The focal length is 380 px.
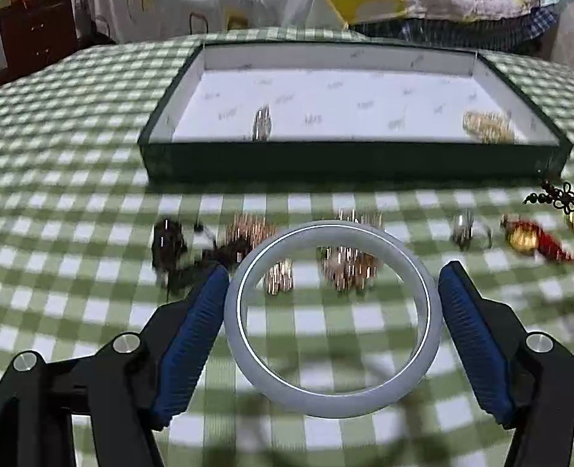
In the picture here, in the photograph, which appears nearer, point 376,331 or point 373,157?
point 376,331

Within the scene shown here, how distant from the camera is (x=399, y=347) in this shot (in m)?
0.171

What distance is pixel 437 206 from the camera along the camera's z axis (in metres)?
0.239

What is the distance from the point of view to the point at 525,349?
67 millimetres

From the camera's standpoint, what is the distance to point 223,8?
0.707 meters

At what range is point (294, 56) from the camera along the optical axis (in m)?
0.387

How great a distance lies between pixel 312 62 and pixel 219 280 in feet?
1.134

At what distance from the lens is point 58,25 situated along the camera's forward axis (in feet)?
5.047

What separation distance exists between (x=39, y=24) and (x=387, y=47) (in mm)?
2006

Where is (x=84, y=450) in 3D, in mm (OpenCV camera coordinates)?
(-94, 101, 133)

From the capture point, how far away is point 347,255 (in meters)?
0.199

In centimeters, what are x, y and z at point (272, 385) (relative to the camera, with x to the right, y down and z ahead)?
(-0.5, 4.3, 10.0)

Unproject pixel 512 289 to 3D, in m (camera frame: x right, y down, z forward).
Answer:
(0.127, 0.037, 0.187)

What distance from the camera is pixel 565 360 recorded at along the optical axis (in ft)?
0.199

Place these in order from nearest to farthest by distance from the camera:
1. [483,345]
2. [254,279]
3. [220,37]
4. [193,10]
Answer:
[483,345] < [254,279] < [220,37] < [193,10]

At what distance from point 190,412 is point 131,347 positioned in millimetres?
93

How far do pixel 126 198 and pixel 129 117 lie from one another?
0.124 metres

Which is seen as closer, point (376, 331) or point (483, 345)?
point (483, 345)

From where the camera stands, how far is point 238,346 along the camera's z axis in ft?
0.355

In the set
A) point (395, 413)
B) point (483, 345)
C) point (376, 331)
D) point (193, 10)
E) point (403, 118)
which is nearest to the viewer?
point (483, 345)

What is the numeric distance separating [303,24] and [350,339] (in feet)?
1.795

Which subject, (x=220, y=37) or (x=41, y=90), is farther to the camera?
(x=220, y=37)

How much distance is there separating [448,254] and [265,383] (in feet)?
0.496
